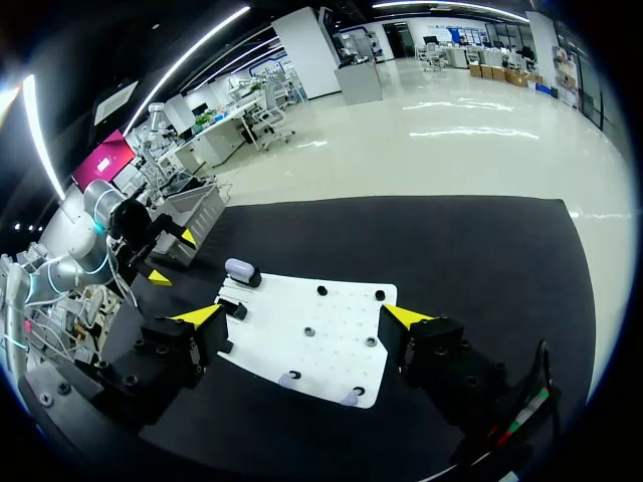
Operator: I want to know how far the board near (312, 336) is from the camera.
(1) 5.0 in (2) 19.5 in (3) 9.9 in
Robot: (3)
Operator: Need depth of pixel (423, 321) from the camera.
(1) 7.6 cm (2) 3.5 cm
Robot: (1)
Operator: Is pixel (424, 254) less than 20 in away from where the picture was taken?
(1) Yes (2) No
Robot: (1)
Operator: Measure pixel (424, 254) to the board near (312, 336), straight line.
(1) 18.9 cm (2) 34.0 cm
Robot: (1)
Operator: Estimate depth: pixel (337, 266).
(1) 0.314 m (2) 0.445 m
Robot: (1)
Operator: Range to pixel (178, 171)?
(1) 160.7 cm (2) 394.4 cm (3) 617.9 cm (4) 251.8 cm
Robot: (4)
